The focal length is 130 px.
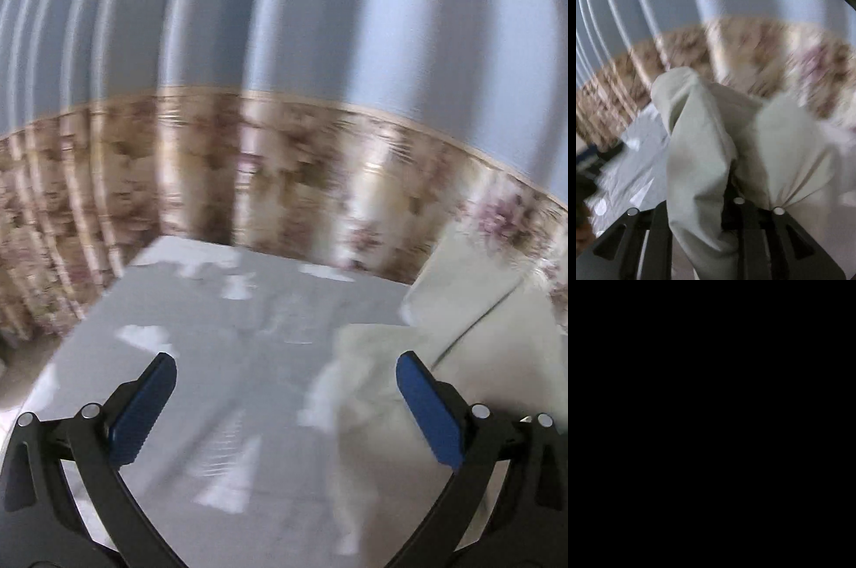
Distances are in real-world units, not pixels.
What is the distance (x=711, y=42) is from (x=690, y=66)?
0.478 ft

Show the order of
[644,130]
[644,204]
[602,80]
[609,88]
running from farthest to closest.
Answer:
[609,88] → [602,80] → [644,130] → [644,204]

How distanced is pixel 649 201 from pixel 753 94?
40.3 cm

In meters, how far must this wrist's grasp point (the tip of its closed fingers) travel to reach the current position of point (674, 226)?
0.07

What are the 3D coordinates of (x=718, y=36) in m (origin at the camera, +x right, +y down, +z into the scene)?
(0.011, -0.247, 0.247)

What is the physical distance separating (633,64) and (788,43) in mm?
598

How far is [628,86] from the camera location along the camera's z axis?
469 millimetres

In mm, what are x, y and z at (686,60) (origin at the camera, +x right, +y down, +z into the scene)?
(-92, -263, 375)

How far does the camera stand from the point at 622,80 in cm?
43.5

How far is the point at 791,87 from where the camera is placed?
366mm

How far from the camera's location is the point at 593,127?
91.3 cm

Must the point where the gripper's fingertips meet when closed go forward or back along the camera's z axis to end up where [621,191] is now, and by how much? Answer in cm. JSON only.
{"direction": "forward", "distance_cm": 10.3}

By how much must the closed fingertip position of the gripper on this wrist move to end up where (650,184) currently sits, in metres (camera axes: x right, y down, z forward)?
(-0.125, 0.055, 0.111)

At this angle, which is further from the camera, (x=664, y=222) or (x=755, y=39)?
(x=755, y=39)

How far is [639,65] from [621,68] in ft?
0.44

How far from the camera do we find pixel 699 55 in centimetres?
39.2

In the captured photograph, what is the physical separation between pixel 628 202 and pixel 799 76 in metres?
0.56

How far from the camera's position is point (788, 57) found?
30.0 centimetres

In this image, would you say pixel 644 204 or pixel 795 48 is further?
pixel 795 48

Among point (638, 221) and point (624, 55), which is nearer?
point (638, 221)

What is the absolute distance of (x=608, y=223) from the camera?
0.18m

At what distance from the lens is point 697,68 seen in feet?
1.38

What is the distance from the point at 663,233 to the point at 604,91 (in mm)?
805

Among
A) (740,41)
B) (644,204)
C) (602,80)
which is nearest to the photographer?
(644,204)

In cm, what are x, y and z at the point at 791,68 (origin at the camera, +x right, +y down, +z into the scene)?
(23.9, -21.9, 31.9)

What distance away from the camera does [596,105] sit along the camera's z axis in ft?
2.43

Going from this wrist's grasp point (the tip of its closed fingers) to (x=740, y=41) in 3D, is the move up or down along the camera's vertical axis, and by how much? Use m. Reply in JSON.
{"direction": "up", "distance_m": 0.281}
